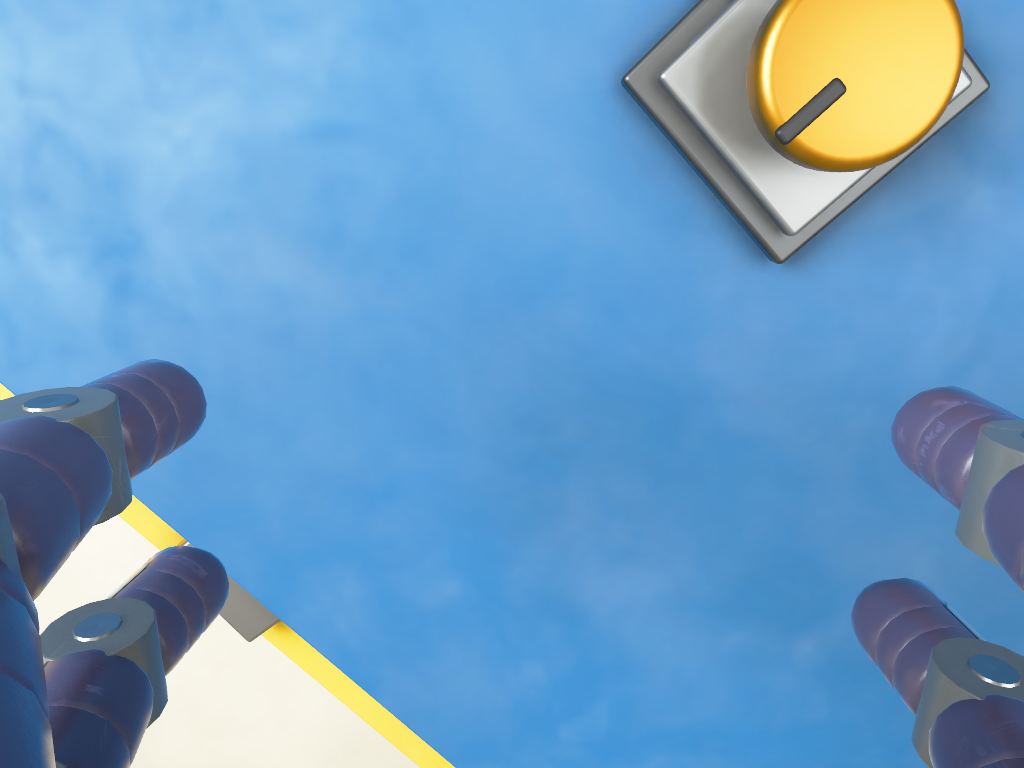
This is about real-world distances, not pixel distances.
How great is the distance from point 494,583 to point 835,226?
0.184m

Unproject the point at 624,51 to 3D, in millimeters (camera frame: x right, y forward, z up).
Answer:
(36, 222, 106)

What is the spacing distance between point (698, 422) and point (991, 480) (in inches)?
5.84

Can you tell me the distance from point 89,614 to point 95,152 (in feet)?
0.571

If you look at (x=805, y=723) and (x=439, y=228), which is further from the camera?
(x=805, y=723)

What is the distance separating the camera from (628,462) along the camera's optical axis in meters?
0.265

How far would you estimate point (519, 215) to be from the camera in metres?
0.239

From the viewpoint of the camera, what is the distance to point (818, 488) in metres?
0.265

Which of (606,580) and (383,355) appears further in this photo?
(606,580)

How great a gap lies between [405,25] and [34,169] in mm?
139

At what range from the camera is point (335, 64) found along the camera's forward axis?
0.227 metres

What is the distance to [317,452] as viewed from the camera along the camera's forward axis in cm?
27.0

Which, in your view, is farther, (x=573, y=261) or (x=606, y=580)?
(x=606, y=580)

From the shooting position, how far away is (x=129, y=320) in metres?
0.257

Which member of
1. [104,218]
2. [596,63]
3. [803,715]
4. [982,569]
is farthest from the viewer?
[803,715]

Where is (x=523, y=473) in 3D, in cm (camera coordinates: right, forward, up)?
(0.4, 26.8, -3.4)

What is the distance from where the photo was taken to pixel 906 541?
270 mm

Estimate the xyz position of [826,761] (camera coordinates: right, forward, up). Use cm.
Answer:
(13.6, 30.3, -16.4)

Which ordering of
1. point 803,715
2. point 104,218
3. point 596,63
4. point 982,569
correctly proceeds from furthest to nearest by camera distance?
1. point 803,715
2. point 982,569
3. point 104,218
4. point 596,63

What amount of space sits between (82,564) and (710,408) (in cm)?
123.7

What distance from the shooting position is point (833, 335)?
0.810 feet

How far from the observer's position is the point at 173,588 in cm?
14.5
